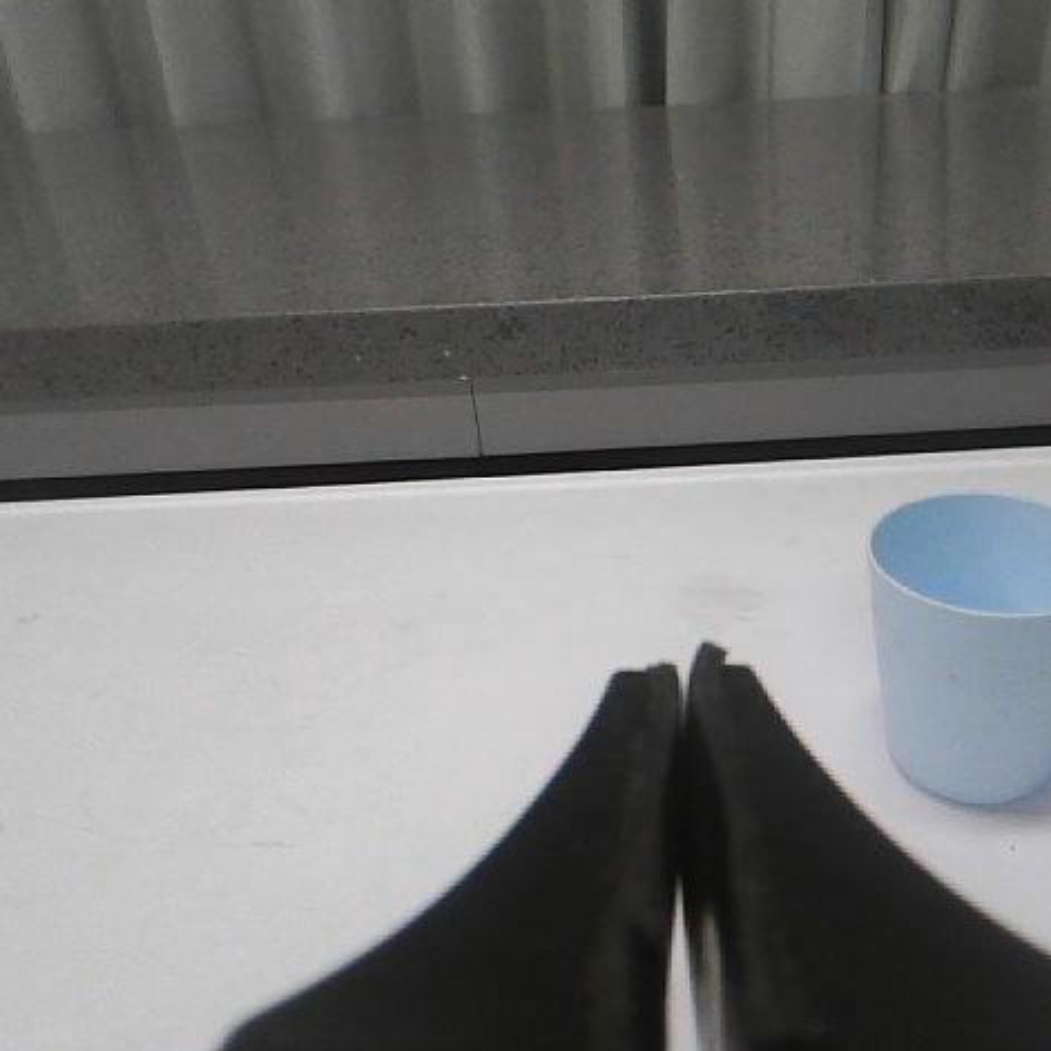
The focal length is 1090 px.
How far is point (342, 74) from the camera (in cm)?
108.8
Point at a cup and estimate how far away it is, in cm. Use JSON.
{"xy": [991, 645], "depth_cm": 32.5}
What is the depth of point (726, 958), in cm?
7.9
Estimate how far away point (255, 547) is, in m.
0.525
